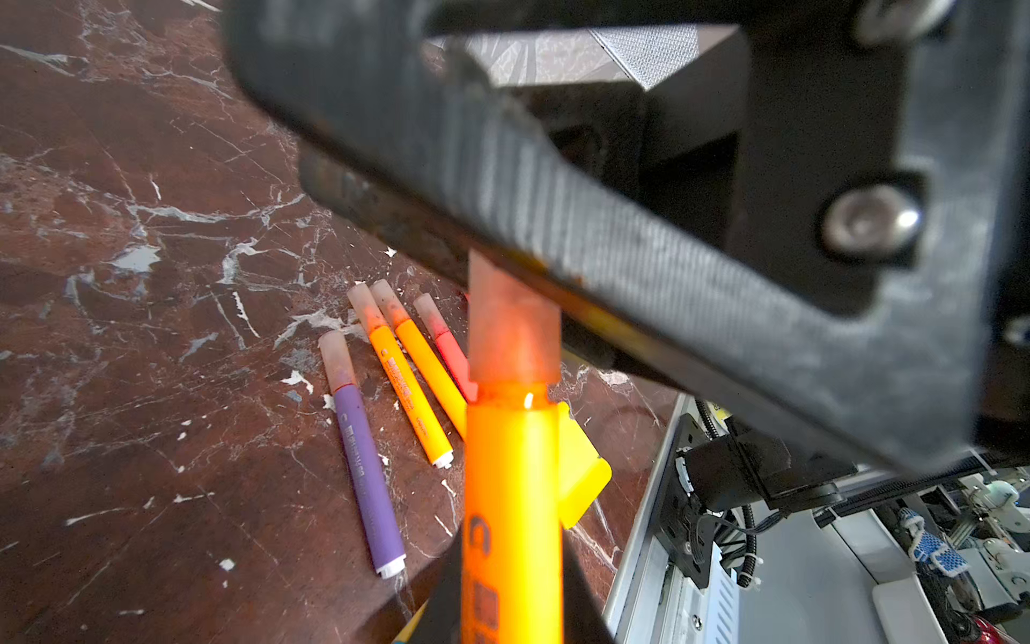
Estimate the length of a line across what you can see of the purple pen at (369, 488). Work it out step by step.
Physical span ≈ 13.7 cm
Edges: (327, 332), (394, 577)
Span in pixels = sqrt((394 - 327)^2 + (577 - 332)^2) = 254 px
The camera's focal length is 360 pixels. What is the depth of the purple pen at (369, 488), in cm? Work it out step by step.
Depth = focal length * physical span / span in pixels = 360 * 13.7 / 254 = 19.4 cm
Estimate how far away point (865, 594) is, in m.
0.535
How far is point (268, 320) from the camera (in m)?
0.222
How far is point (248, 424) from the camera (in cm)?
18.8
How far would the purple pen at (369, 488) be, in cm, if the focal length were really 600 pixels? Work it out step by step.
Depth = focal length * physical span / span in pixels = 600 * 13.7 / 254 = 32.4 cm
